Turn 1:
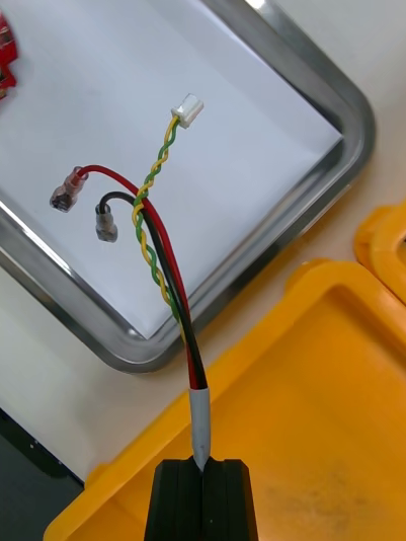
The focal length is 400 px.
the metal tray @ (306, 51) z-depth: 9.9 inches.
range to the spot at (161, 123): 11.6 inches.
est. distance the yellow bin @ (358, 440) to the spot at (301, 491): 2.6 inches.
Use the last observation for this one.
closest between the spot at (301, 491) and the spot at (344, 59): The spot at (344, 59).
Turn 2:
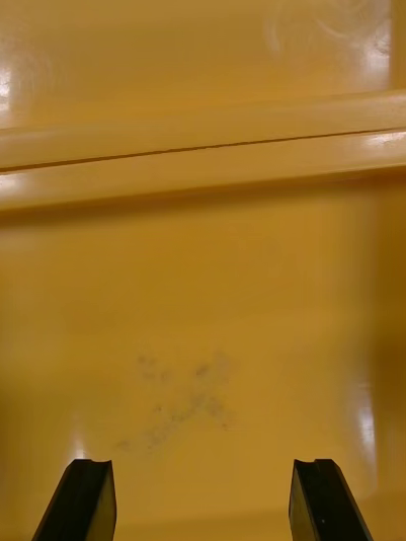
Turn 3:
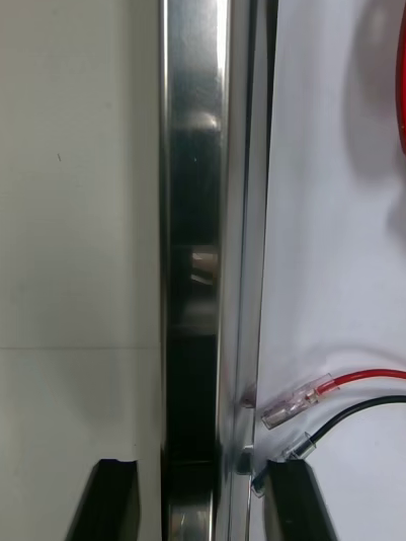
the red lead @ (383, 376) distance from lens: 4.3 inches.
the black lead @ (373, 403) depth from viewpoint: 4.4 inches.
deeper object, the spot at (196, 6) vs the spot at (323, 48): The spot at (323, 48).
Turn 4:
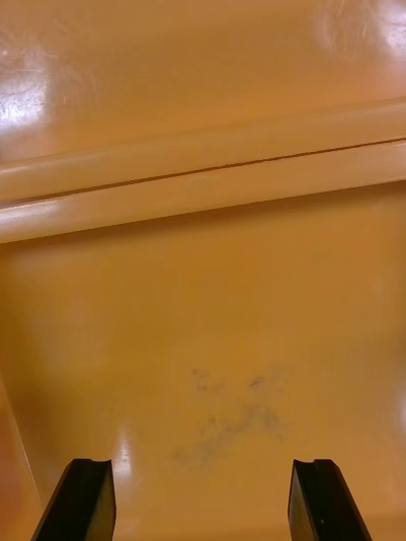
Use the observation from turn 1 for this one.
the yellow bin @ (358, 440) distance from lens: 12.5 inches.
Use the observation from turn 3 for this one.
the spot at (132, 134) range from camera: 3.6 inches.
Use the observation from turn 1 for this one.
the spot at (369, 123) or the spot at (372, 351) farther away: The spot at (372, 351).
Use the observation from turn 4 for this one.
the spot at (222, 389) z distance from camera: 9.9 inches.
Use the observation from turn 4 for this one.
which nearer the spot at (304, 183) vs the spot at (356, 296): The spot at (304, 183).
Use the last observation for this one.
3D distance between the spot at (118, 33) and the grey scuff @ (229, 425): 9.3 inches.
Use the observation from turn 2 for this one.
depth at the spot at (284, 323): 9.9 inches.
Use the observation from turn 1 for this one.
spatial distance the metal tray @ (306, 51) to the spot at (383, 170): 3.9 inches.
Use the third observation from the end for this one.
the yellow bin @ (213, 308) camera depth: 9.7 inches.
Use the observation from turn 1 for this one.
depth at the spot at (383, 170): 11.3 inches.
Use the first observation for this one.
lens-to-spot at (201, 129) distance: 11.5 inches.
